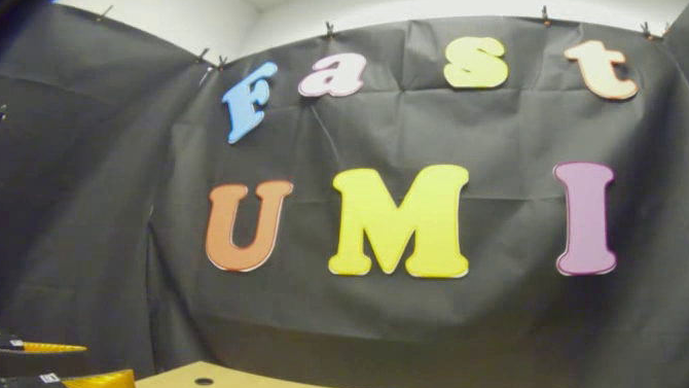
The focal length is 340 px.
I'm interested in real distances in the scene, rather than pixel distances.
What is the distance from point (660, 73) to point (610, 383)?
3.522ft

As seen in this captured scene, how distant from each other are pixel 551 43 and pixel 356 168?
0.82 m

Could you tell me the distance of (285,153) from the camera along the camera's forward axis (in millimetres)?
1013

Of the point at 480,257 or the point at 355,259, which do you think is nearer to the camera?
the point at 480,257

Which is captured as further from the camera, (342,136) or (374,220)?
(342,136)

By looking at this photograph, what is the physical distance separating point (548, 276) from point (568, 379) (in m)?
0.33

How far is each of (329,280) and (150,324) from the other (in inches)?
27.57

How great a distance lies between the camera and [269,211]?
94.8cm

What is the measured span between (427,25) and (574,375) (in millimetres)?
1348

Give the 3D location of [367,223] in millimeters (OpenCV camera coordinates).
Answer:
(59, 86, 833)

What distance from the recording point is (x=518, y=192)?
0.71 metres

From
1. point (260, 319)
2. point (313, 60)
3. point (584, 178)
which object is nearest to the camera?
point (584, 178)

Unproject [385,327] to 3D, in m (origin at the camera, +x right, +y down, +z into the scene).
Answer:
(0.088, 0.357, 0.714)

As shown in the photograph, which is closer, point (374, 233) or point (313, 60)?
point (374, 233)

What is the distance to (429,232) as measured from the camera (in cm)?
76.2

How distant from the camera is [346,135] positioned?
0.96 meters

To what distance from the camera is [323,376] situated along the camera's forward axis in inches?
29.34

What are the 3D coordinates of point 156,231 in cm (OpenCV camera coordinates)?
(-67.7, 10.0, 102.2)

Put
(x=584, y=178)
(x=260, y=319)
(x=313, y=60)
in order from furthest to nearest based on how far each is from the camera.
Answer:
(x=313, y=60)
(x=260, y=319)
(x=584, y=178)

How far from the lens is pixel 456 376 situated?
0.64 m

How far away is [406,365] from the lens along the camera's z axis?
68.1 cm

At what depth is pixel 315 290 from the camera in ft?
2.66

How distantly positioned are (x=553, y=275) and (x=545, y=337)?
0.17 meters
